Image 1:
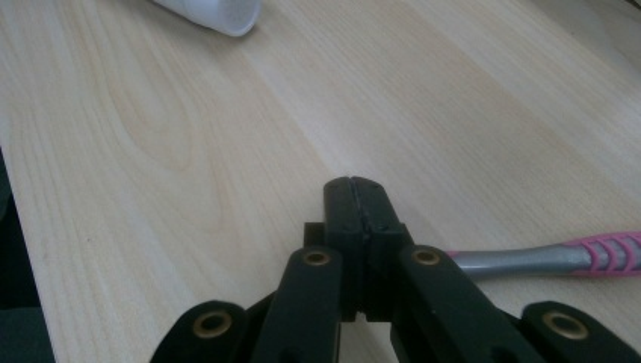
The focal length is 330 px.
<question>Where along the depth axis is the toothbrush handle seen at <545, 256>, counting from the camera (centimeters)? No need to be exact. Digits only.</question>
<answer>10</answer>
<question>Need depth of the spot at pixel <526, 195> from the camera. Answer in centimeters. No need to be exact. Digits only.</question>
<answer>12</answer>
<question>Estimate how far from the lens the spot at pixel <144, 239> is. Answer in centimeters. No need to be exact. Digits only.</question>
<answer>12</answer>
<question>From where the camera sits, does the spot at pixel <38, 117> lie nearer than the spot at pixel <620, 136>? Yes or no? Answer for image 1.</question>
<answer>no</answer>
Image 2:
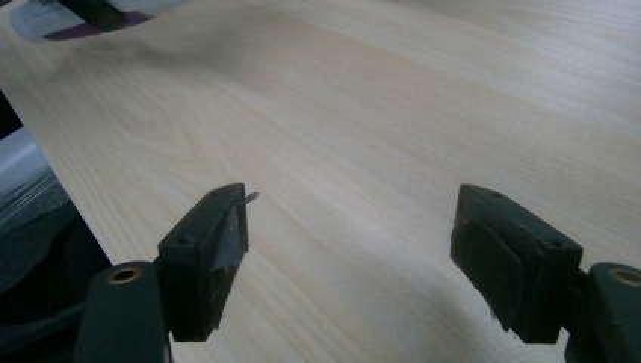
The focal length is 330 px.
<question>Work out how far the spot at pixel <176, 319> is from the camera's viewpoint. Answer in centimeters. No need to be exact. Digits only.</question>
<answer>7</answer>
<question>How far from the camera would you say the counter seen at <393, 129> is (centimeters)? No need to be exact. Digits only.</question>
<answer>17</answer>
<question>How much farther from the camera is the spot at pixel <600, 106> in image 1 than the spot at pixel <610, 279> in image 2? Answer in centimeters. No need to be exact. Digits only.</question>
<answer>7</answer>
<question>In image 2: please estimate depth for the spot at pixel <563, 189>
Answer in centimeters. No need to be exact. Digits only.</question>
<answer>13</answer>
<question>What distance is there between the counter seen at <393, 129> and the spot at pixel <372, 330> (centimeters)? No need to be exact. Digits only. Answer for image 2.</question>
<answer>10</answer>
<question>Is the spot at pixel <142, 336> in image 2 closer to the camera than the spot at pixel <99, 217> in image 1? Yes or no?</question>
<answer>yes</answer>
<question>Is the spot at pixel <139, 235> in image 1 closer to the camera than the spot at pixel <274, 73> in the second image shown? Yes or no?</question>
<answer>yes</answer>
